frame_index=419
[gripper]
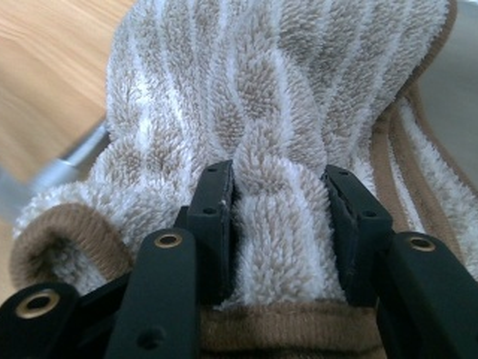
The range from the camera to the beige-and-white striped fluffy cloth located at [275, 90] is 9 centimetres.
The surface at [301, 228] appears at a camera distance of 8 centimetres.
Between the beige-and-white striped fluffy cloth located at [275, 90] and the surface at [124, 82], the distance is 6 centimetres.
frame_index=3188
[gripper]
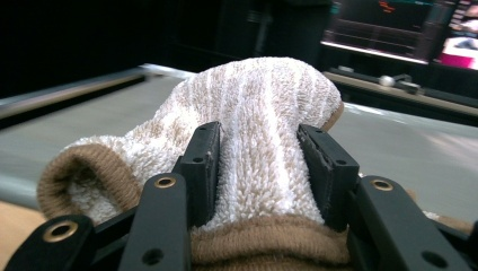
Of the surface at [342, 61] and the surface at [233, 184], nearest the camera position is the surface at [233, 184].
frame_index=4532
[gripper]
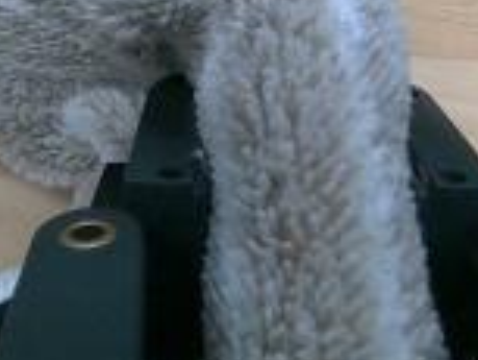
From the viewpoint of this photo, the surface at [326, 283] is 8 centimetres away.
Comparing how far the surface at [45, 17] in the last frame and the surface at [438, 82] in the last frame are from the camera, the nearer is the surface at [45, 17] in the last frame.
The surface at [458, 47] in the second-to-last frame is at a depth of 123 centimetres.
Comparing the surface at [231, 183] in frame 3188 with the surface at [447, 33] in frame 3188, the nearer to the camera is the surface at [231, 183] in frame 3188.
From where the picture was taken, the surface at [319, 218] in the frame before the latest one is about 8 centimetres away.
